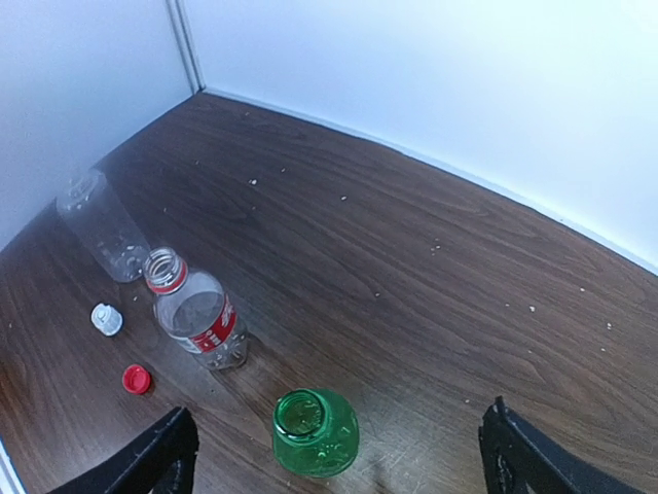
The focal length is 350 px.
What's the z-distance of the spot at pixel (300, 230) from the camera? Report lengths in m. Roughly is fine.
0.44 m.
Tell me which of the green bottle at (315, 432) and the red-labelled bottle at (195, 319) sits nearer to the lens.
The green bottle.
I need to know if the spot at pixel (496, 420) is closer than 0.15 m to the camera. True or false?
True.
How far does the camera sit from the white cap at (105, 319)? Report lengths in m. Roughly is fine.
0.34 m.
What's the camera's distance to the spot at pixel (84, 134)? Report lengths in m. Roughly is fine.
0.57 m.
